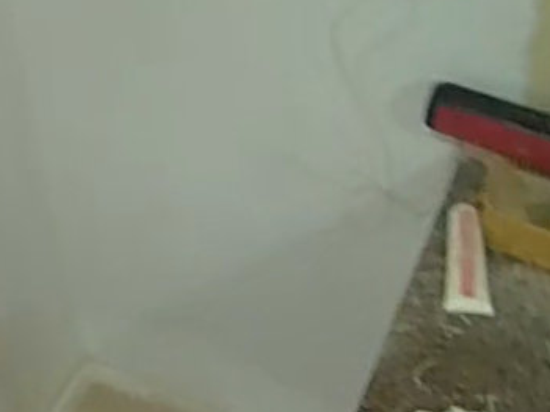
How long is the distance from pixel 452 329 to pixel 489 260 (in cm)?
11.1

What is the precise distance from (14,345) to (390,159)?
3.160ft

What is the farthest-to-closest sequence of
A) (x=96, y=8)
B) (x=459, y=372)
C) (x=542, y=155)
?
(x=96, y=8) → (x=542, y=155) → (x=459, y=372)

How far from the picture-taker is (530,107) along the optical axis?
1.074 metres

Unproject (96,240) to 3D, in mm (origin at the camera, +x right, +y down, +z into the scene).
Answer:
(-359, 70, 1809)

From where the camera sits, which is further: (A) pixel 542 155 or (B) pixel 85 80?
(B) pixel 85 80

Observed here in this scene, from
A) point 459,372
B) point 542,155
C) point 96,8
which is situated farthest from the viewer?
point 96,8

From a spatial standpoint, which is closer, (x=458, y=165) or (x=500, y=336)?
(x=500, y=336)

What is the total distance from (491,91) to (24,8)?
0.832 m

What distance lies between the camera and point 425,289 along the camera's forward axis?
40.75 inches

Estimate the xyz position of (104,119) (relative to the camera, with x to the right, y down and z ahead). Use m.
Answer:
(-0.318, -0.160, 1.692)

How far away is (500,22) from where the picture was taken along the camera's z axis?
1.050 metres

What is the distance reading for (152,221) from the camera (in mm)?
1817

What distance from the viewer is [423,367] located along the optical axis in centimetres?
97.3

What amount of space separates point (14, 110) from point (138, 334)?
54.9 cm

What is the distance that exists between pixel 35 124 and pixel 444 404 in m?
1.017

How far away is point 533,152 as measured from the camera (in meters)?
1.099

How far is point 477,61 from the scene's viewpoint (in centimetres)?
107.2

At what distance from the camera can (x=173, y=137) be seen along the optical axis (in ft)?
5.644

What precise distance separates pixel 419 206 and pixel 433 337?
0.334m

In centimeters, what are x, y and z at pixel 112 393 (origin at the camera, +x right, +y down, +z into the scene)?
(-35.3, 40.8, 192.9)

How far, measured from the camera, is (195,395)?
190.6cm

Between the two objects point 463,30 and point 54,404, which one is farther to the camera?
point 54,404
